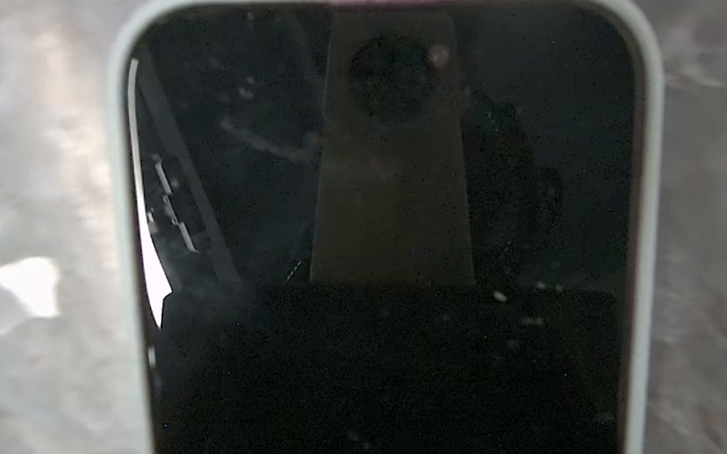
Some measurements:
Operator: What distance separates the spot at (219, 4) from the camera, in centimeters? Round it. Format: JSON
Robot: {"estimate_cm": 8}
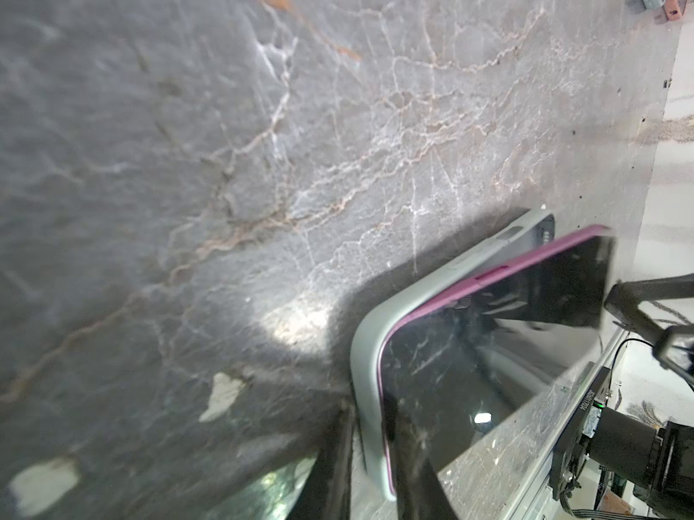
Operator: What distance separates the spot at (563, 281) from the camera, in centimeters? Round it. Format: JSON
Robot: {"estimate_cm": 12}
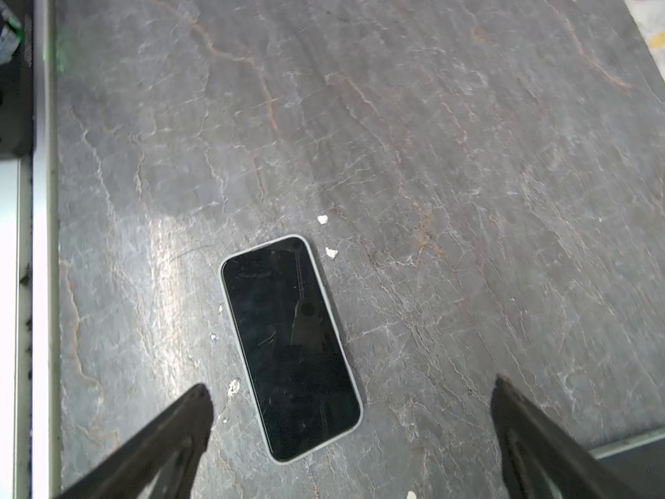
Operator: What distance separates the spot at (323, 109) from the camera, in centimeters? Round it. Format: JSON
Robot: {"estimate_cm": 28}
